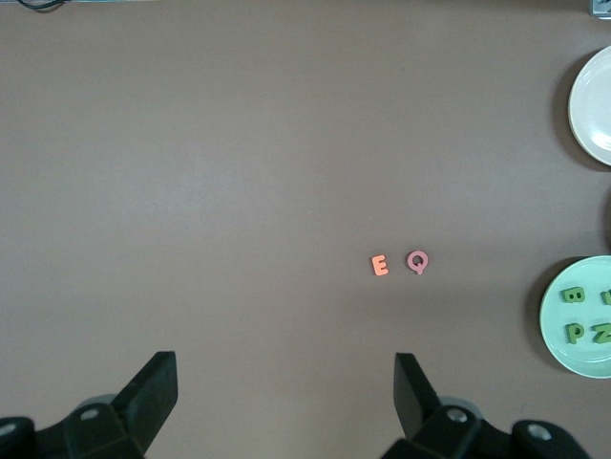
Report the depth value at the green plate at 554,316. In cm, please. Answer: 61.0 cm
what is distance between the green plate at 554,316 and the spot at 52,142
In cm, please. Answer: 88.7 cm
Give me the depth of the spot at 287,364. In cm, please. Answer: 62.8 cm
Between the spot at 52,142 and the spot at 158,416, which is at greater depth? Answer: the spot at 52,142
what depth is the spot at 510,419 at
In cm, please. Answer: 62.6 cm
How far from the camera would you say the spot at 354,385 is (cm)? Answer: 62.8 cm
